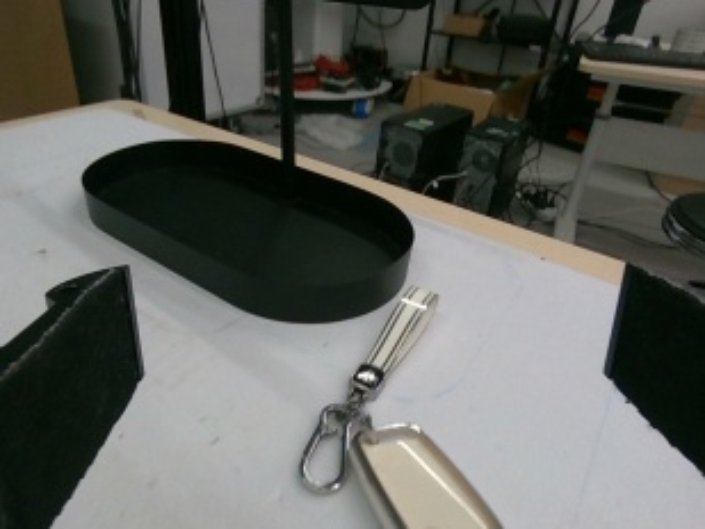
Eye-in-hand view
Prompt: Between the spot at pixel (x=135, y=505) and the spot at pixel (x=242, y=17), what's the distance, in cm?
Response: About 253.7 centimeters

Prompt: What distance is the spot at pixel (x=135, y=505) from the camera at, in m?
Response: About 0.197 meters

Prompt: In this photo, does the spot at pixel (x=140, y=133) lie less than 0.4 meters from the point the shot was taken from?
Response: No

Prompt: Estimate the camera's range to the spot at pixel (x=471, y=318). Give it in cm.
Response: About 32.7 centimeters

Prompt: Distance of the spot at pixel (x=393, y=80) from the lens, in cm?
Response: About 314.1 centimeters

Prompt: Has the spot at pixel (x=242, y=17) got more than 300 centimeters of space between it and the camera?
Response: No

